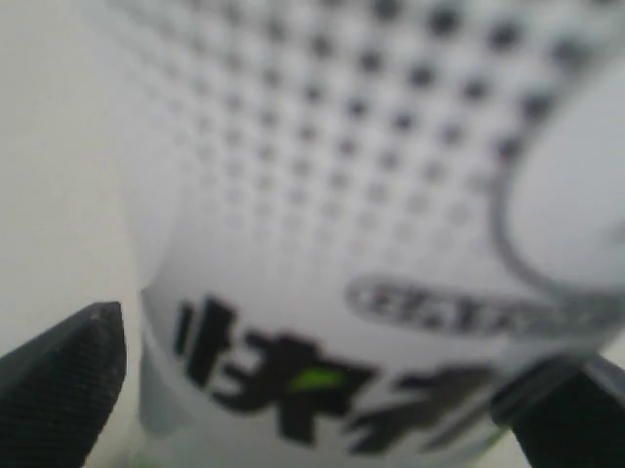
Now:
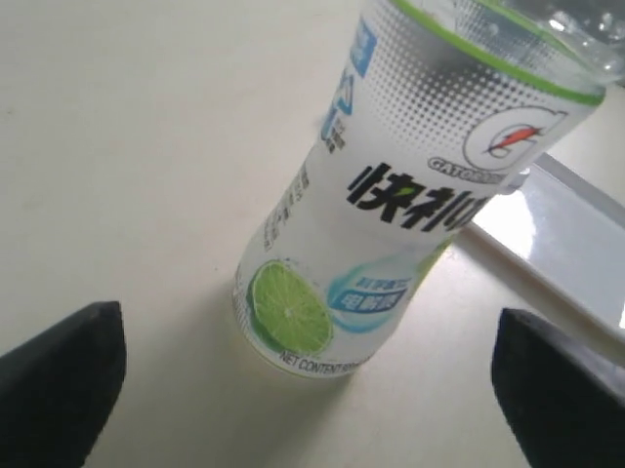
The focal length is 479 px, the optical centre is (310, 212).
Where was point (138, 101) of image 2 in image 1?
[59, 142]
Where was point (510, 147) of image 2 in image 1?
out of view
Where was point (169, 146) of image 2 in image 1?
[92, 199]
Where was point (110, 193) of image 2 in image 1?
out of view
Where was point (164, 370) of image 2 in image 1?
out of view
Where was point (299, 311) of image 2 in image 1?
out of view
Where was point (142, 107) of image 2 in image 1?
[62, 149]
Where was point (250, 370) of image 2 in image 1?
out of view
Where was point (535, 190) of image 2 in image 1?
out of view
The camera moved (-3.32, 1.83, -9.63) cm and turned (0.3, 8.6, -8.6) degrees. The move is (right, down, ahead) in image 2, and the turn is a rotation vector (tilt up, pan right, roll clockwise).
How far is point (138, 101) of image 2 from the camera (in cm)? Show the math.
Match in image 1: (59, 142)
Lens distortion: small
Without the rotation = (59, 142) rotated by (-0.3, -8.6, 8.6) degrees = (-26, 92)
Parallax in x = -26 - 138 = -164 px
Pixels from centre = -26 - 310 = -336 px
Depth = (focal length * move right - pixels from centre * move ahead) / parallax = (479 * (-3.32) - (-336) * (-9.63)) / (-164) = (-1590.28 - 3235.68) / (-164) = -4825.96 / (-164) = 29.4 cm
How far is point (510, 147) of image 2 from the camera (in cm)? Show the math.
Match in image 1: out of view, so can't triangulate
Depth ≈ 12.1 cm
